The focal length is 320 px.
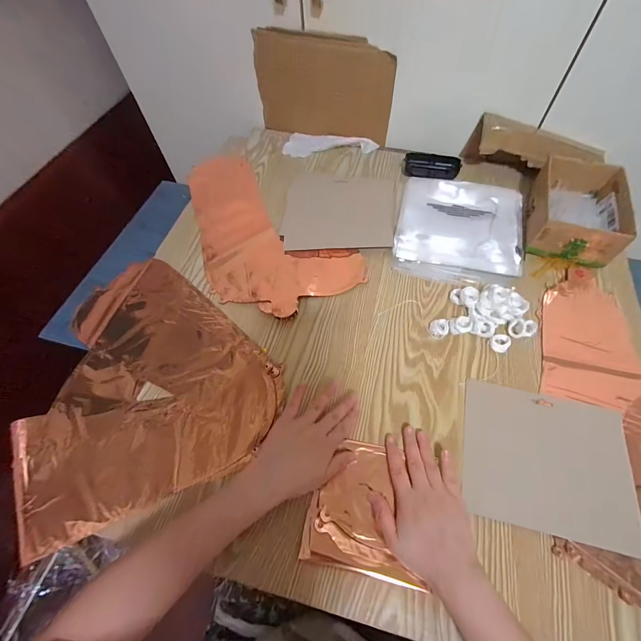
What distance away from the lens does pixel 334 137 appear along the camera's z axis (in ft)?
2.396

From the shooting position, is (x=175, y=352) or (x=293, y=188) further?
(x=293, y=188)

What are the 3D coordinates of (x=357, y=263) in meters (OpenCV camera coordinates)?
(0.064, -0.097, 0.552)

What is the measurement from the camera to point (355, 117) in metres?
0.695

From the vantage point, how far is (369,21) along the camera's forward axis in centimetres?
57.9

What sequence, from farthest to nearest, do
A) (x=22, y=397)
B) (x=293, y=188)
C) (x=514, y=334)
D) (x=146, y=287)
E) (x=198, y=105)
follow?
1. (x=198, y=105)
2. (x=22, y=397)
3. (x=293, y=188)
4. (x=146, y=287)
5. (x=514, y=334)

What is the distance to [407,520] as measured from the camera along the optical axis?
336mm

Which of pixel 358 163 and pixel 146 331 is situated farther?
pixel 358 163

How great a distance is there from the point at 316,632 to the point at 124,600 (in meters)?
0.242

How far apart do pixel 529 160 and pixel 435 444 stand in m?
0.591

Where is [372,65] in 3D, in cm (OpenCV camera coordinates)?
(10.0, -48.4, 62.1)

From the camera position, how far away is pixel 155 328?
50.8 cm

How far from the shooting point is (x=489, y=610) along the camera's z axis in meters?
0.288

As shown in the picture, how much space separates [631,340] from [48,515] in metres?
0.800

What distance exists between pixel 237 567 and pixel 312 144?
2.541 feet

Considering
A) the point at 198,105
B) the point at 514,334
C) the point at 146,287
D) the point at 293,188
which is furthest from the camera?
the point at 198,105

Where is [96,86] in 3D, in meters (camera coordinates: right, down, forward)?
(-0.754, -0.786, 1.122)

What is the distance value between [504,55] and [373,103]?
0.781 ft

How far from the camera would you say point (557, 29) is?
529 mm

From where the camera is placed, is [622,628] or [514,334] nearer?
[622,628]

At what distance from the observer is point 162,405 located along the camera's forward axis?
43.9 cm

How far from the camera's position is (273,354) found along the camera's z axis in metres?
0.471

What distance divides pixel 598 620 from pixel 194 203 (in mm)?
830
